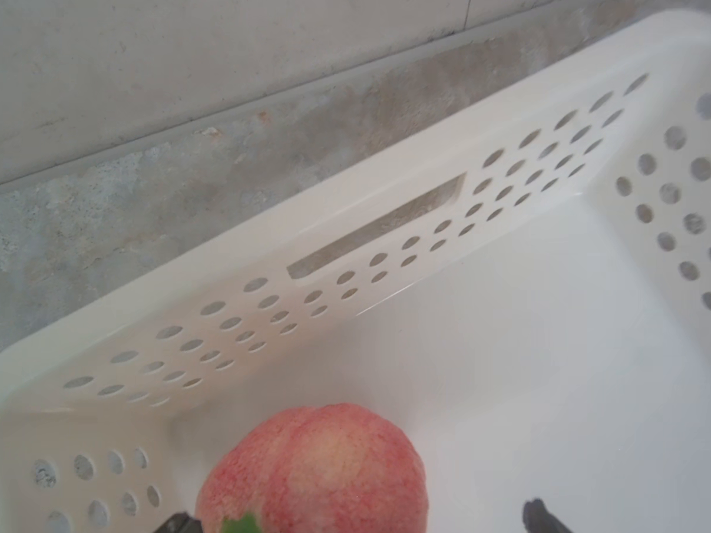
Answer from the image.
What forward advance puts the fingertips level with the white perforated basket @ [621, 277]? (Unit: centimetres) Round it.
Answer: The white perforated basket @ [621, 277] is 10 centimetres ahead.
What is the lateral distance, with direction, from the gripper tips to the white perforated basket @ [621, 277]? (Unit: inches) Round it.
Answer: Maybe 4 inches to the right.
